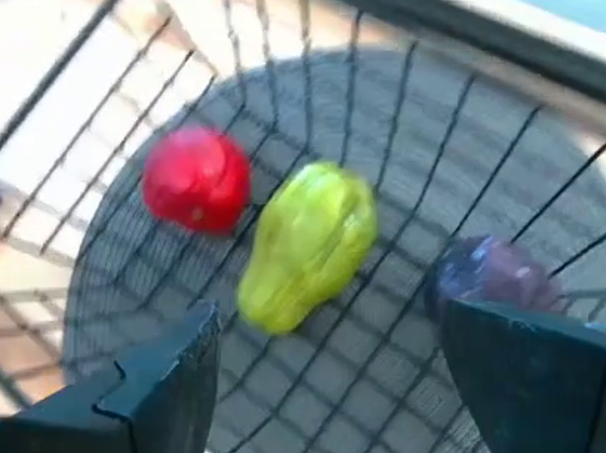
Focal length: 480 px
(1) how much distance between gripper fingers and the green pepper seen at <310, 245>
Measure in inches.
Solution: 5.9 inches
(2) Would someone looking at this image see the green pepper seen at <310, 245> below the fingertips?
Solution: no
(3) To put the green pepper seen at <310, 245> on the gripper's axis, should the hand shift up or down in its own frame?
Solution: down
